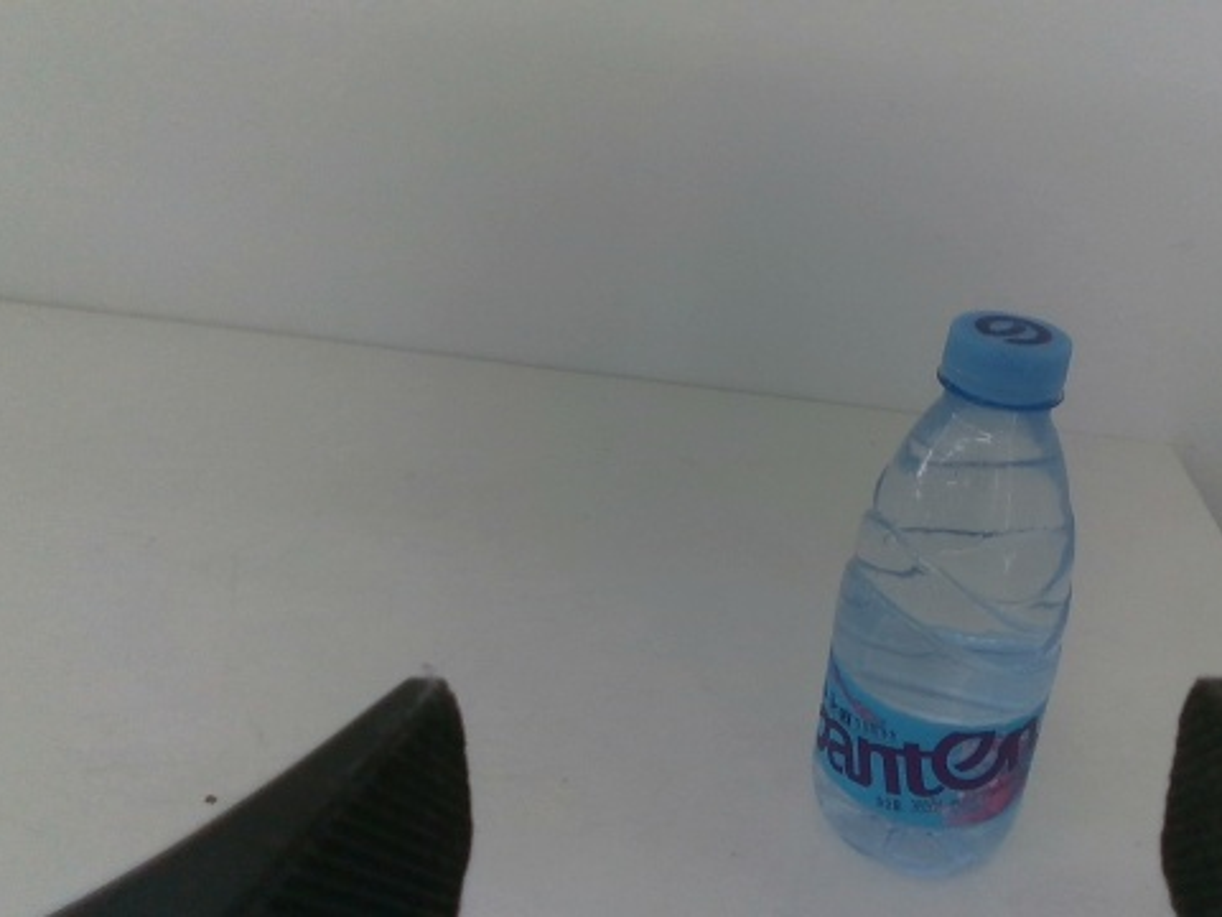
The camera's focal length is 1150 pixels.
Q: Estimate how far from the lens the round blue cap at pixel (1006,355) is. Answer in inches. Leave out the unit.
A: 11.0
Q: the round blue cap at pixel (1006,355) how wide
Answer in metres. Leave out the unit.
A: 0.030
